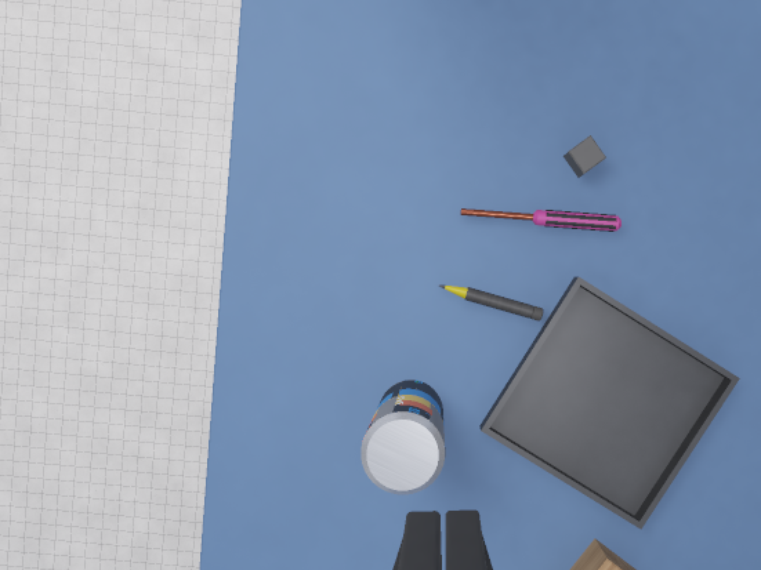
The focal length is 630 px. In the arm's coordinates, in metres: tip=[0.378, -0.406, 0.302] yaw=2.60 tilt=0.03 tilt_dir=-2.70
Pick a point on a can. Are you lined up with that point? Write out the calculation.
Can: at (405, 439)
Spot straight below the gripper: (438, 352)
Offset right in the picture ≈ -0.022 m
Offset up in the picture ≈ -0.038 m
Picture right, in the arm's axes = (cos(yaw), sin(yaw)) = (cos(2.60), sin(2.60)) = (-0.857, 0.516)
Picture up, in the arm's axes = (-sin(yaw), cos(yaw)) = (-0.516, -0.857)
Move = offset right · picture right + offset up · picture up = -0.022 · (-0.857, 0.516) + (-0.038) · (-0.516, -0.857) = (0.038, 0.021) m
New position = tip + move = (0.378, -0.406) + (0.038, 0.021) = (0.416, -0.385) m
Length of the move = √(0.038² + 0.021²) = 0.043 m
Lined up (within 0.02 m)? 0.043 ≥ 0.02, so no
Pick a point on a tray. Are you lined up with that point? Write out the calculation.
Tray: at (608, 402)
Spot straight below the gripper: (438, 352)
Offset right in the picture ≈ 0.140 m
Offset up in the picture ≈ -0.044 m
Picture right, in the arm's axes = (cos(yaw), sin(yaw)) = (cos(2.60), sin(2.60)) = (-0.857, 0.516)
Picture up, in the arm's axes = (-sin(yaw), cos(yaw)) = (-0.516, -0.857)
Move = offset right · picture right + offset up · picture up = 0.140 · (-0.857, 0.516) + (-0.044) · (-0.516, -0.857) = (-0.097, 0.110) m
New position = tip + move = (0.378, -0.406) + (-0.097, 0.110) = (0.281, -0.296) m
Length of the move = √((-0.097)² + 0.110²) = 0.147 m
Lined up (within 0.02 m)? 0.147 ≥ 0.02, so no
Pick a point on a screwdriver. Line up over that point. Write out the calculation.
Screwdriver: at (557, 218)
Spot straight below the gripper: (438, 352)
Offset right in the picture ≈ 0.098 m
Offset up in the picture ≈ 0.107 m
Picture right, in the arm's axes = (cos(yaw), sin(yaw)) = (cos(2.60), sin(2.60)) = (-0.857, 0.516)
Picture up, in the arm's axes = (-sin(yaw), cos(yaw)) = (-0.516, -0.857)
Move = offset right · picture right + offset up · picture up = 0.098 · (-0.857, 0.516) + 0.107 · (-0.516, -0.857) = (-0.139, -0.041) m
New position = tip + move = (0.378, -0.406) + (-0.139, -0.041) = (0.239, -0.447) m
Length of the move = √((-0.139)² + (-0.041)²) = 0.145 m
Lined up already (within 0.02 m)? 0.145 ≥ 0.02, so no
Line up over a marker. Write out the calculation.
Marker: at (496, 301)
Spot straight below the gripper: (438, 352)
Offset right in the picture ≈ 0.048 m
Offset up in the picture ≈ 0.042 m
Picture right, in the arm's axes = (cos(yaw), sin(yaw)) = (cos(2.60), sin(2.60)) = (-0.857, 0.516)
Picture up, in the arm's axes = (-sin(yaw), cos(yaw)) = (-0.516, -0.857)
Move = offset right · picture right + offset up · picture up = 0.048 · (-0.857, 0.516) + 0.042 · (-0.516, -0.857) = (-0.063, -0.011) m
New position = tip + move = (0.378, -0.406) + (-0.063, -0.011) = (0.315, -0.417) m
Length of the move = √((-0.063)² + (-0.011)²) = 0.064 m
Lined up already (within 0.02 m)? 0.064 ≥ 0.02, so no
